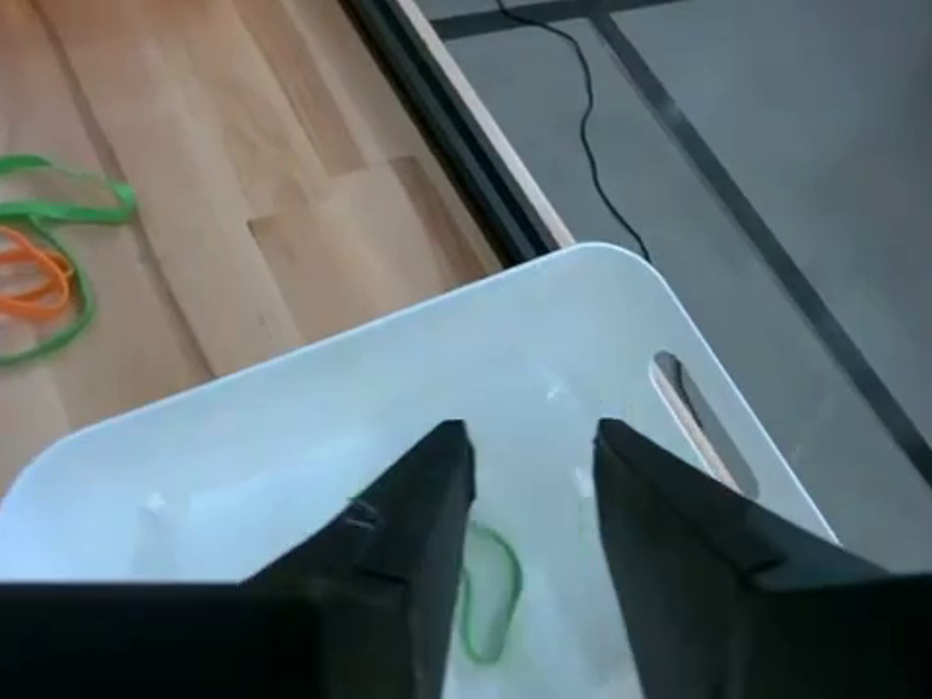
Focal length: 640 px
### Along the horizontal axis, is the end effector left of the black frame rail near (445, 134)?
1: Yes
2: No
2

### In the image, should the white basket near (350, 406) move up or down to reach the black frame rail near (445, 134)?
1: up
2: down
1

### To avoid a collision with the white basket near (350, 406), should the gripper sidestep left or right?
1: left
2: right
2

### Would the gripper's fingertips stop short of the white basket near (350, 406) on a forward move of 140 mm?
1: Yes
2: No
2

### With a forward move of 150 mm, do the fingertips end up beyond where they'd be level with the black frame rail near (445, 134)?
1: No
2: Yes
1

